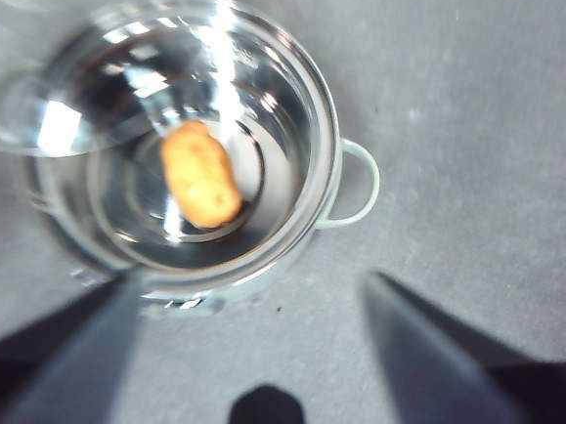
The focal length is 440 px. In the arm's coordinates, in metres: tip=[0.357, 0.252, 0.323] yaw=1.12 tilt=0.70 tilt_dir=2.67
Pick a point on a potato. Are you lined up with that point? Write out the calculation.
Potato: at (199, 173)
Spot straight below the gripper: (249, 317)
Gap right in the picture ≈ -0.043 m
Gap up in the picture ≈ 0.103 m
Picture right, in the arm's axes = (cos(yaw), sin(yaw)) = (cos(1.12), sin(1.12)) = (0.436, 0.900)
Picture up, in the arm's axes = (-sin(yaw), cos(yaw)) = (-0.900, 0.436)
Move = gap right · picture right + gap up · picture up = -0.043 · (0.436, 0.900) + 0.103 · (-0.900, 0.436) = (-0.111, 0.006) m
Goal = tip + move = (0.357, 0.252) + (-0.111, 0.006) = (0.246, 0.258) m
Length of the move = √((-0.111)² + 0.006²) = 0.111 m
Lined up (within 0.02 m)? 0.111 ≥ 0.02, so no
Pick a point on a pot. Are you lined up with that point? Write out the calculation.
Pot: at (331, 150)
Spot straight below the gripper: (249, 317)
Gap right in the picture ≈ 0.056 m
Gap up in the picture ≈ 0.113 m
Picture right, in the arm's axes = (cos(yaw), sin(yaw)) = (cos(1.12), sin(1.12)) = (0.436, 0.900)
Picture up, in the arm's axes = (-sin(yaw), cos(yaw)) = (-0.900, 0.436)
Move = gap right · picture right + gap up · picture up = 0.056 · (0.436, 0.900) + 0.113 · (-0.900, 0.436) = (-0.077, 0.100) m
Goal = tip + move = (0.357, 0.252) + (-0.077, 0.100) = (0.280, 0.352) m
Length of the move = √((-0.077)² + 0.100²) = 0.126 m
Lined up (within 0.02 m)? 0.126 ≥ 0.02, so no
